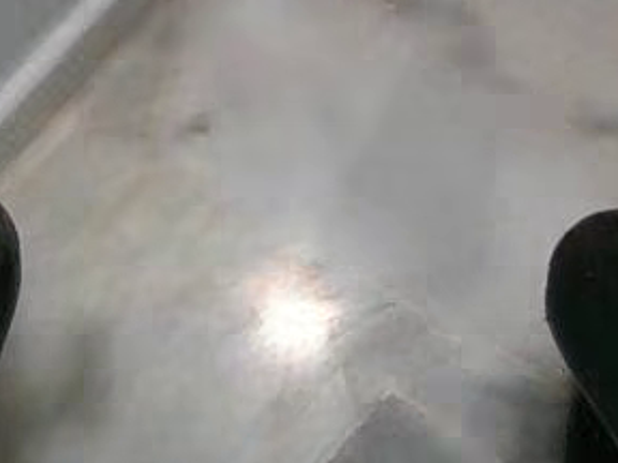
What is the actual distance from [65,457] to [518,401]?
1.107ft

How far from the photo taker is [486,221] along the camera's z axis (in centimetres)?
69.7

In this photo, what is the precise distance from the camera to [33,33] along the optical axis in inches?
21.70

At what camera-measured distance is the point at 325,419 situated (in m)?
0.661

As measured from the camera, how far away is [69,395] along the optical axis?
638mm

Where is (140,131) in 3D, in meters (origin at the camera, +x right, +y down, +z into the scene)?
(-0.132, -0.078, 0.672)

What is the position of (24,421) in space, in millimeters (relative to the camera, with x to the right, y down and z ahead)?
(-207, 139, 630)

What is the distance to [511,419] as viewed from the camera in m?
0.678

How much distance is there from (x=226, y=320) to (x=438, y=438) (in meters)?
0.179

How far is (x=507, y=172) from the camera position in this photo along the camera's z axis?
705 millimetres

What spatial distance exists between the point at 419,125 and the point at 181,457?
0.314m

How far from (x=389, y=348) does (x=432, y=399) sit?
49 millimetres

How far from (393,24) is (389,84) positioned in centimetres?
5.5

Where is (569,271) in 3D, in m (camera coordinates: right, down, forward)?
(0.030, 0.004, 0.104)

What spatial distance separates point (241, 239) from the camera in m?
0.672

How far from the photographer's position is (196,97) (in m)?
0.682

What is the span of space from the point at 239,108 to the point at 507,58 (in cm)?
22.8

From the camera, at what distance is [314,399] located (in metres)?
0.662
